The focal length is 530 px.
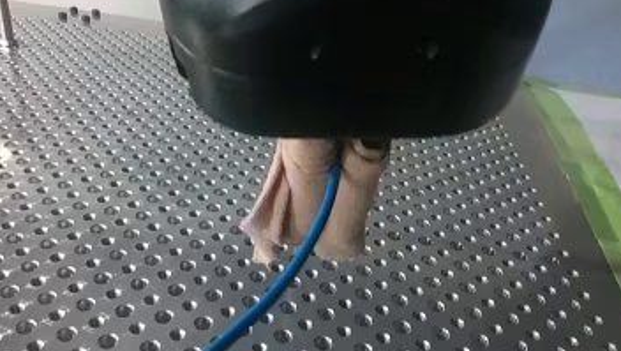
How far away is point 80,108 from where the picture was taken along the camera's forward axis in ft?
1.48

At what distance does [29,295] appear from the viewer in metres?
0.27

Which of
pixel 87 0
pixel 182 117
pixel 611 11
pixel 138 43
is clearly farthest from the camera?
pixel 87 0

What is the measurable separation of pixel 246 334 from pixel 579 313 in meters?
0.19

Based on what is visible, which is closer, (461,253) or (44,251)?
(44,251)

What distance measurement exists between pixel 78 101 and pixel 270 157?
186 mm

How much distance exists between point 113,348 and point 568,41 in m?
0.79

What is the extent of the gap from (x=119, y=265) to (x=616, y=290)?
29.7 centimetres

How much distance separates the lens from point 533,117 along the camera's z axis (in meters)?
0.56

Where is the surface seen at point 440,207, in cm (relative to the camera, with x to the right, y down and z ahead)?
(9.3, 2.3, 38.9)

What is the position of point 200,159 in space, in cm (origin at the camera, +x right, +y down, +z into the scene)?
(-8.3, -1.2, 40.3)

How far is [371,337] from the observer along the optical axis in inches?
10.85

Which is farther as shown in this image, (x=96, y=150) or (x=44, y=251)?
(x=96, y=150)

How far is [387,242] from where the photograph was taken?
34.4 cm

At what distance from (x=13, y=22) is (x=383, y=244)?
1.744ft

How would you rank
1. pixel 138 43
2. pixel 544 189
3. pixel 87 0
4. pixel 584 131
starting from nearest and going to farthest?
pixel 544 189, pixel 584 131, pixel 138 43, pixel 87 0

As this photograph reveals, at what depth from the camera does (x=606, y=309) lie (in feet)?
1.04

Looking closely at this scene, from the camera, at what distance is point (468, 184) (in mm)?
422

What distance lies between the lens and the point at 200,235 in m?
0.33

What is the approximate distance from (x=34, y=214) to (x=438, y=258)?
0.25m

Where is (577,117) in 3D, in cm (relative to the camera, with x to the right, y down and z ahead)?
(28.3, -6.2, 58.2)

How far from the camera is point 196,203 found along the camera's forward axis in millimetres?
354

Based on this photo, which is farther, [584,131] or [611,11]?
[611,11]
